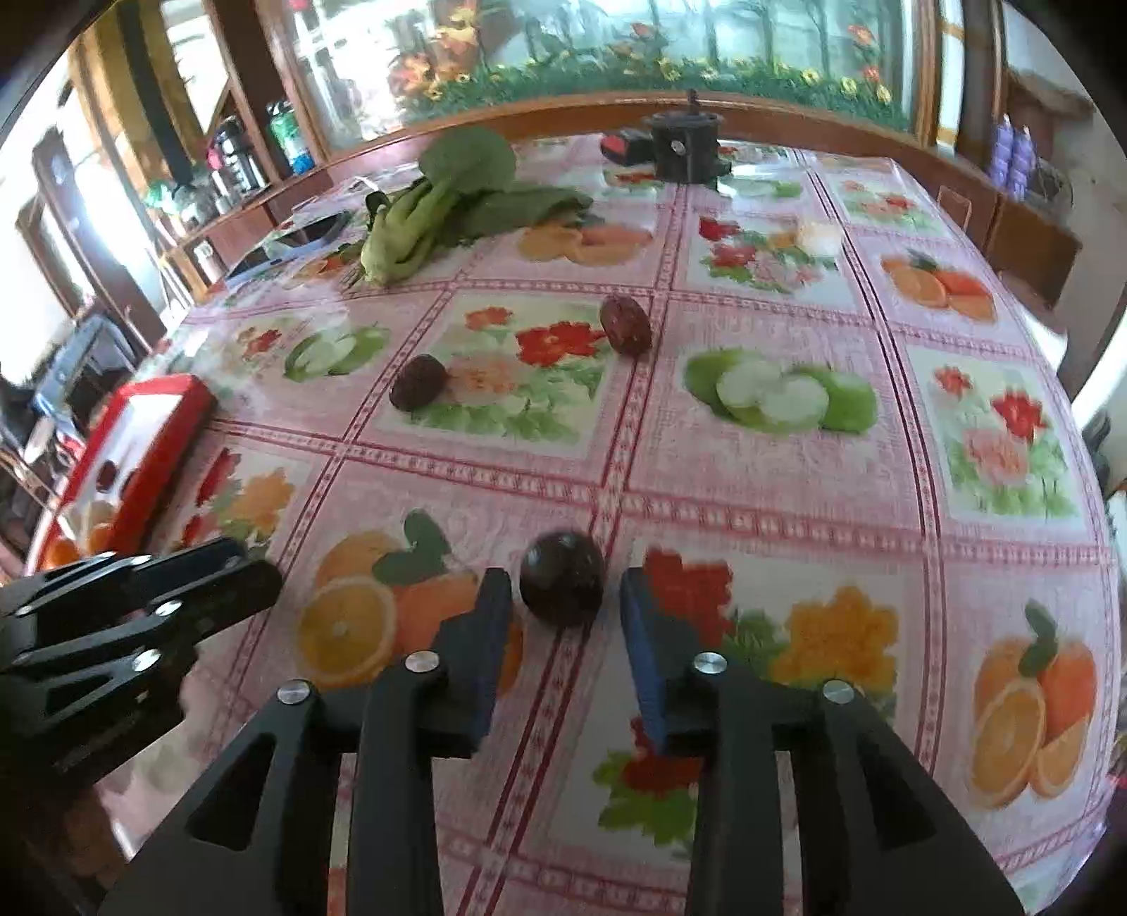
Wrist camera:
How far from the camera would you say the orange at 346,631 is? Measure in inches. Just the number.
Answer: 5.2
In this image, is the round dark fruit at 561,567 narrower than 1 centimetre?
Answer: no
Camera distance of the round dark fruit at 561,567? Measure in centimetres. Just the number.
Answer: 11.8
